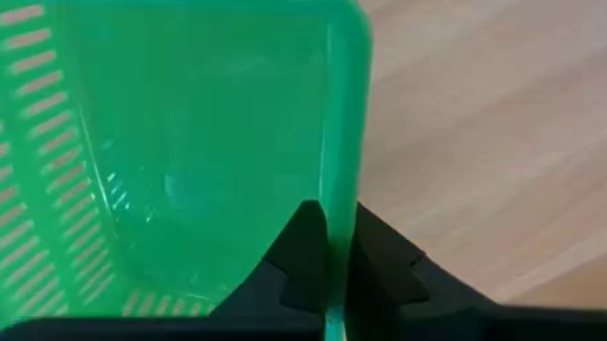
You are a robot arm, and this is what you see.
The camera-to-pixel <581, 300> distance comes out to 23.0 cm.
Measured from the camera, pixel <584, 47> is 18.1 cm away.
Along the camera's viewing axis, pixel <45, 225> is 15.3 cm out.
